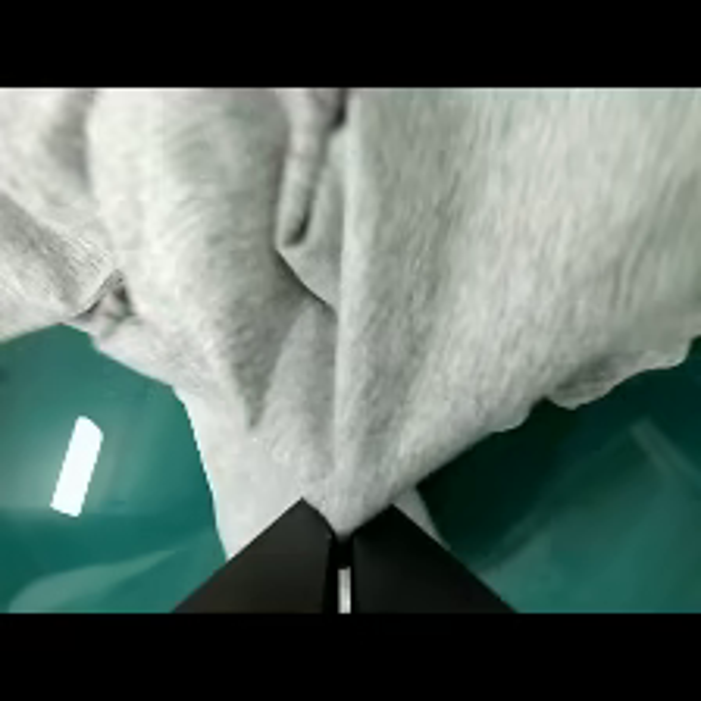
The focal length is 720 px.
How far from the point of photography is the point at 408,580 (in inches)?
4.41

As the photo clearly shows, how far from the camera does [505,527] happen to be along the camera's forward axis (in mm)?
260

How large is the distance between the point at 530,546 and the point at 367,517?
13.9cm

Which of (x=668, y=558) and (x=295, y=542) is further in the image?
(x=668, y=558)

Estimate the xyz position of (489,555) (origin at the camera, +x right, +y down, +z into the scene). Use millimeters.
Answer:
(68, 61, 264)

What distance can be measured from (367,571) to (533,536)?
155 mm

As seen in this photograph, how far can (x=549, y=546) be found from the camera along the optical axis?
25.1 centimetres

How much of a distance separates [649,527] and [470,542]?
62mm

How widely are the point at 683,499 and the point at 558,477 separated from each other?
0.126 feet

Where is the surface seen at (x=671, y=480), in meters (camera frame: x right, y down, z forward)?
(0.115, 0.029, 0.226)

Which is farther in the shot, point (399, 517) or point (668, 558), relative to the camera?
point (668, 558)

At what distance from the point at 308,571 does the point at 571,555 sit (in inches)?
6.31

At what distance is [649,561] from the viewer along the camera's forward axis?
0.232 metres

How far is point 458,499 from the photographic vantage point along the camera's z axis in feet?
0.884

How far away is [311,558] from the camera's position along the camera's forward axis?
122mm

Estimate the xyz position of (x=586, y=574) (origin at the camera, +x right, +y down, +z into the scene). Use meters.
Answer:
(0.096, 0.063, 0.244)

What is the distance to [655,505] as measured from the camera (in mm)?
229

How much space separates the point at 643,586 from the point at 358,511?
14.3cm

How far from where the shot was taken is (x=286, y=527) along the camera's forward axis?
135 millimetres

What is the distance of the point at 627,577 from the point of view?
23.6 centimetres

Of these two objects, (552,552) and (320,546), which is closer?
(320,546)
